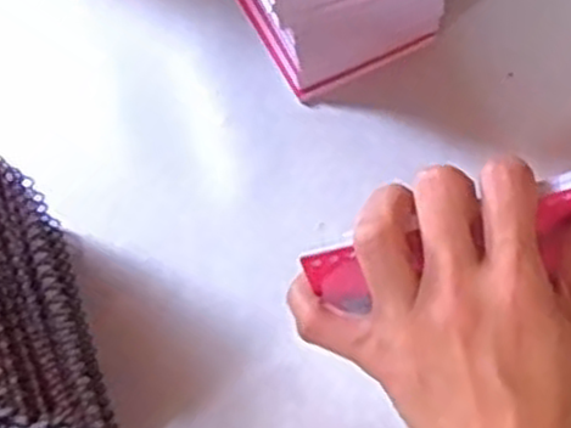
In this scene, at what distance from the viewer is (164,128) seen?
17.86 inches

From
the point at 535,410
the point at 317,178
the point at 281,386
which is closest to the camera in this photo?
the point at 535,410

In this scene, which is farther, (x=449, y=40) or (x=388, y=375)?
(x=449, y=40)

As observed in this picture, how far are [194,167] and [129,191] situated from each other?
3.1 centimetres

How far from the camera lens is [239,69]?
0.464m

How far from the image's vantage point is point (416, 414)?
1.044ft

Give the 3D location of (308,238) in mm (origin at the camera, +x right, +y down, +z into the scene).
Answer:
(12, 11, 408)

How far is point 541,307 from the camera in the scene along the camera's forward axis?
0.297 meters

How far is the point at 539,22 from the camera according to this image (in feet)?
1.461

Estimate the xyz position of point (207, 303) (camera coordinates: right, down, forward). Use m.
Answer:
(-0.032, 0.039, 0.402)

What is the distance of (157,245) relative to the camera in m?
0.421

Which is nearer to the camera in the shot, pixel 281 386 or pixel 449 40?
pixel 281 386

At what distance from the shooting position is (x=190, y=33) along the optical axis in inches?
18.90

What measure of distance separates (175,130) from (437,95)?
0.432ft

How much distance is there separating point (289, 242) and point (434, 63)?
0.408 feet

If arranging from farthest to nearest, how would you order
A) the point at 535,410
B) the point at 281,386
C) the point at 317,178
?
1. the point at 317,178
2. the point at 281,386
3. the point at 535,410

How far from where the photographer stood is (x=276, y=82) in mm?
454

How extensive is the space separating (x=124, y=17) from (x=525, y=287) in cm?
29.2

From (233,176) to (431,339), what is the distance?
0.160 metres

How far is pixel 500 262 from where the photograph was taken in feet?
0.960

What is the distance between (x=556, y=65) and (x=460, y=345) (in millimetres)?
194

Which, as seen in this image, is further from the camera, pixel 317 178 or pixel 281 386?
pixel 317 178

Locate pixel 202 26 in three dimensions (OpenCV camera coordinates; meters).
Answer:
(-0.042, -0.101, 0.481)
